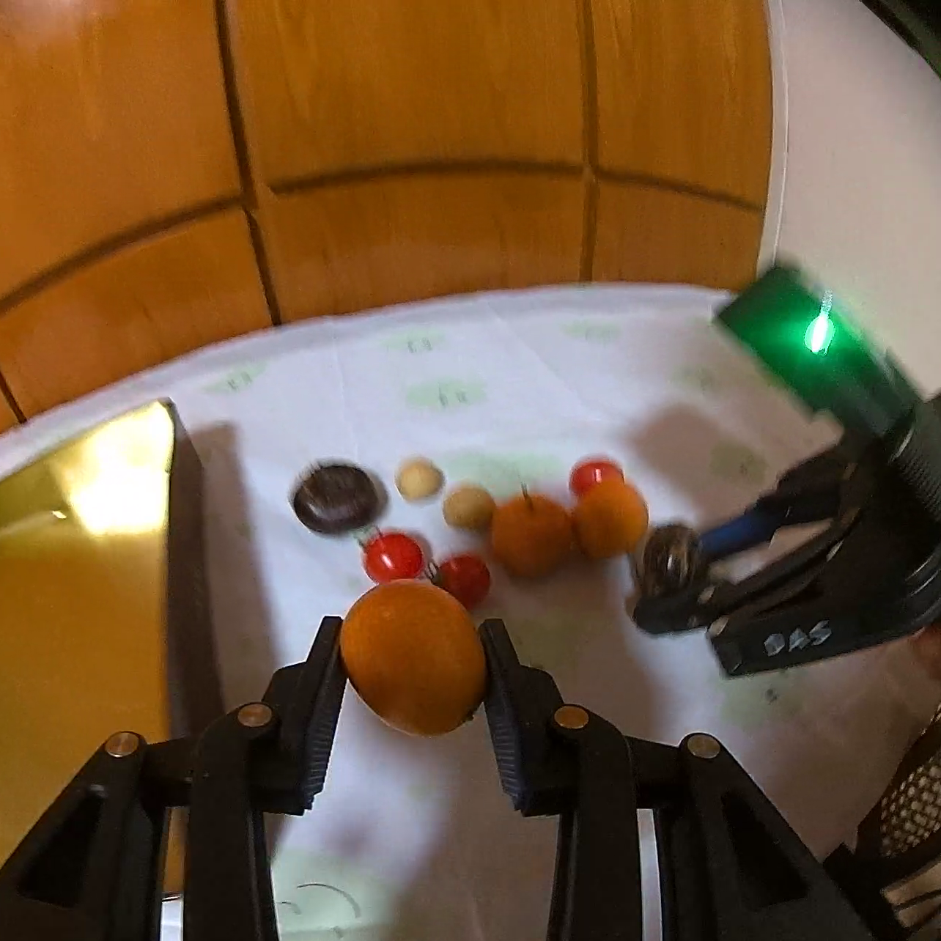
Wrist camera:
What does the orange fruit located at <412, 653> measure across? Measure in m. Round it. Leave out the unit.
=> 0.03
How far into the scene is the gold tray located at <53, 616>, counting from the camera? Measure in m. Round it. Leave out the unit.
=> 0.21
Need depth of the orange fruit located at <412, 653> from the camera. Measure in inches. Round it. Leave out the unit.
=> 4
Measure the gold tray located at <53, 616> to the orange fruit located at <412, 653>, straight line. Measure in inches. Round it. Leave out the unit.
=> 10
